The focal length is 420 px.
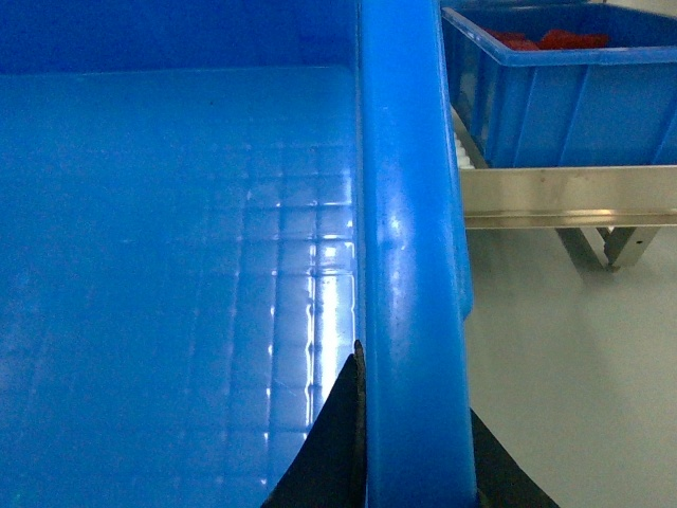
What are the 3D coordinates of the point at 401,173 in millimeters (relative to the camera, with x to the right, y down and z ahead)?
(10, -16, 76)

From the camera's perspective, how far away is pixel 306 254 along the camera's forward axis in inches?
9.60

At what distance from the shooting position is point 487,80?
59.7cm

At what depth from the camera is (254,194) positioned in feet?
0.85

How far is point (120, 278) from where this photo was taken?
24.0 cm

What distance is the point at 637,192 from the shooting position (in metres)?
0.62

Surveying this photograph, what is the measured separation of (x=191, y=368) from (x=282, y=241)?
8.5 centimetres

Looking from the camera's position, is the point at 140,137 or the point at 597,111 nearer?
the point at 140,137

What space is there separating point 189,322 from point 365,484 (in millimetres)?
190

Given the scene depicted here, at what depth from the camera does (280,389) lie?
0.22 metres

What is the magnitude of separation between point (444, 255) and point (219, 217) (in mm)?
206

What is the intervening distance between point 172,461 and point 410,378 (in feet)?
0.61

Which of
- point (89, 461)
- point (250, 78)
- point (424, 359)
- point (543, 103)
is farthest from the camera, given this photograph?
point (543, 103)

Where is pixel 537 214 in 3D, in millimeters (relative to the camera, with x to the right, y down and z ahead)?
(296, -75, 652)

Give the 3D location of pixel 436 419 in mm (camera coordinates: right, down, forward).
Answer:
(13, 23, 63)

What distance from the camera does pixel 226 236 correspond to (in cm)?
24.9

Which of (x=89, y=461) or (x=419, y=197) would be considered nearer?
(x=419, y=197)

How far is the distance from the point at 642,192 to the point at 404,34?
68.7cm

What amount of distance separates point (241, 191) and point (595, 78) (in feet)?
1.63

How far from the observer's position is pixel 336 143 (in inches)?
10.61

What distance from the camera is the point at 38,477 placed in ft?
0.67

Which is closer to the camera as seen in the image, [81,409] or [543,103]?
[81,409]

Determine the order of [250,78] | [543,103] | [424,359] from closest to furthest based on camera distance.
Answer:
[424,359], [250,78], [543,103]
